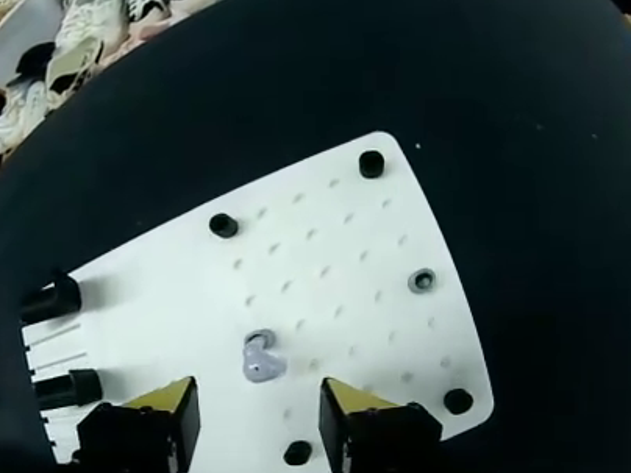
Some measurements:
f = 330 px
Looking through the camera, the spot at pixel (381,61) is about 18.8cm away.
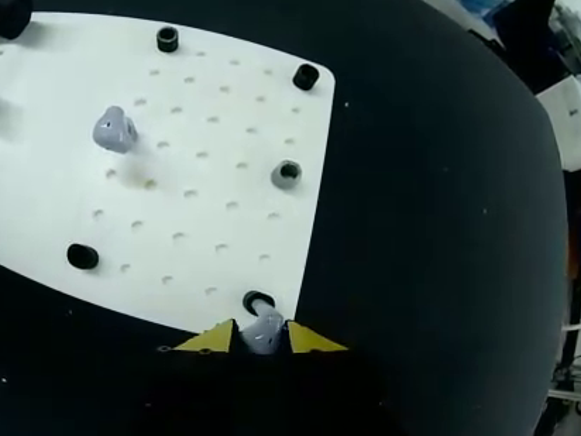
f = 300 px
Looking through the camera, the spot at pixel (487,126) is about 22.8cm away.
